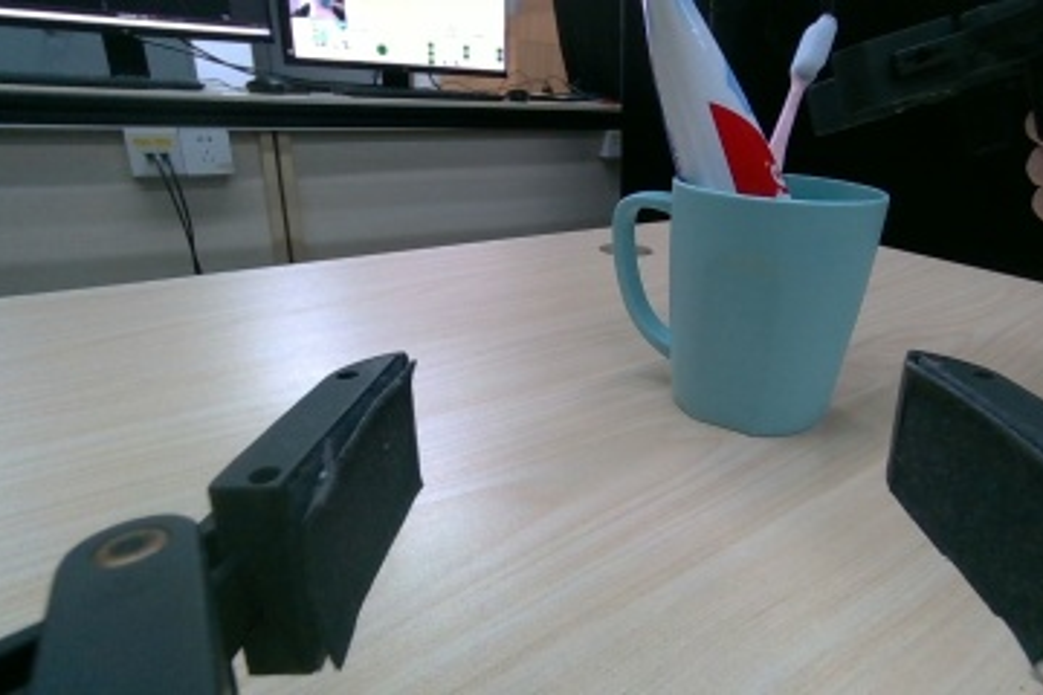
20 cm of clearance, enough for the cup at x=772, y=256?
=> yes
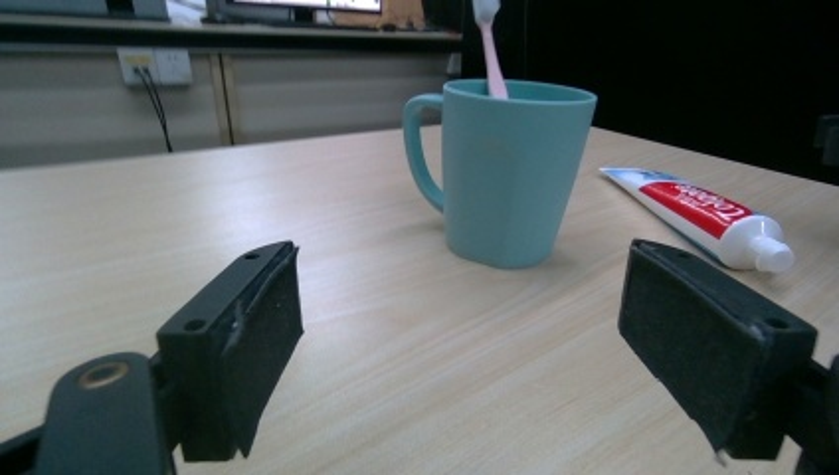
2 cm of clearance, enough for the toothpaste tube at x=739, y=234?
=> no
